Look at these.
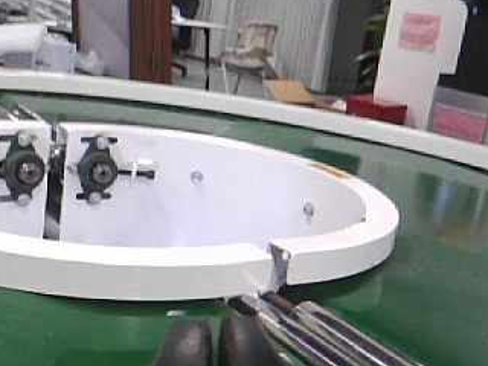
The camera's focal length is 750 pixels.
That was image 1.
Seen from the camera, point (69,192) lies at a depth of 1.118 metres.
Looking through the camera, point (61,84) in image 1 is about 1.601 metres away.
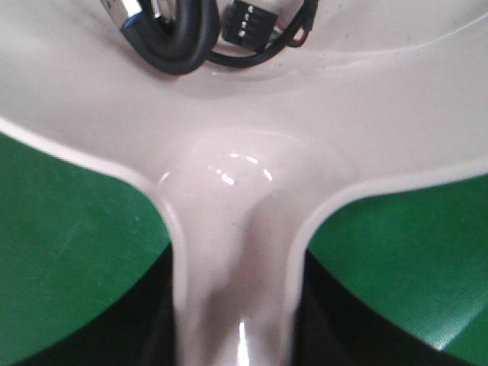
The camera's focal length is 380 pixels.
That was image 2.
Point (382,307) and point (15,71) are 0.178 metres apart.
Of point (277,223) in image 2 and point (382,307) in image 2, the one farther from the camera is point (382,307) in image 2.
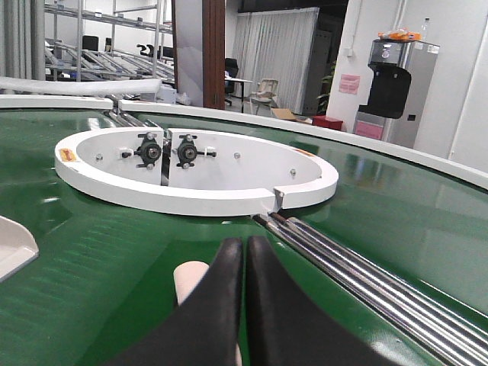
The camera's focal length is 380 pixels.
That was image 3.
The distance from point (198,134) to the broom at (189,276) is 0.811 metres.
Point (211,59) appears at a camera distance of 1.995 metres.
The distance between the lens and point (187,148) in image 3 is 1.118 metres.
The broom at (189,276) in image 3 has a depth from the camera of 0.365 metres.
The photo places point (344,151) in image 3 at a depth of 1.365 metres.
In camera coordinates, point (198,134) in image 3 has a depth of 1.142 metres.
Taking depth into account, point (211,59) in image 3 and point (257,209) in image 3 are 1.499 metres apart.
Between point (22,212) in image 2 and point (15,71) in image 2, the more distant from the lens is point (22,212) in image 2.
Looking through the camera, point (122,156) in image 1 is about 1.137 metres away.
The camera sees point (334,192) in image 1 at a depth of 1.013 metres.
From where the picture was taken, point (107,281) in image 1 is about 0.612 metres away.
